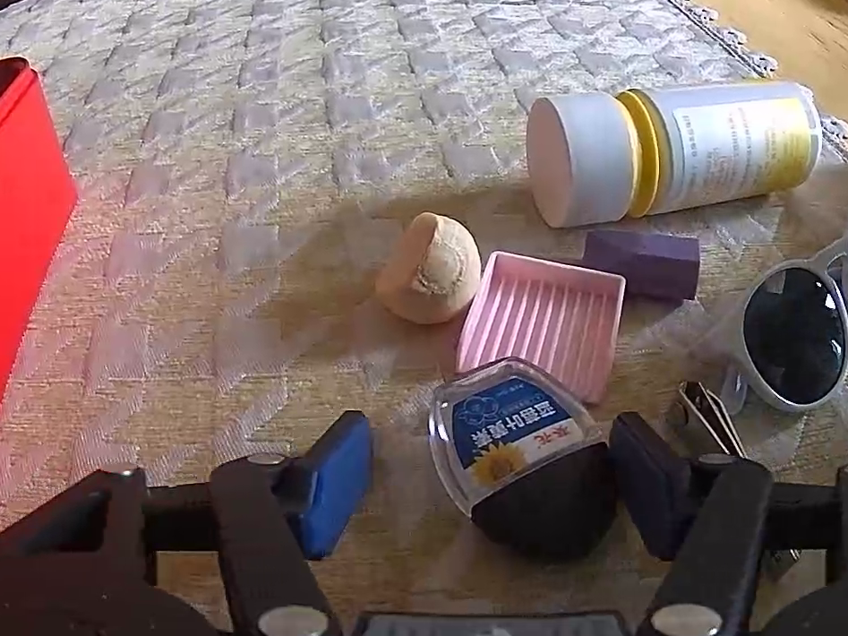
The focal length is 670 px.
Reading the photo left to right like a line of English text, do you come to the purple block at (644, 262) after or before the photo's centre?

after

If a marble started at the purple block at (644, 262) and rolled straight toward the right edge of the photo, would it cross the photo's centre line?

no

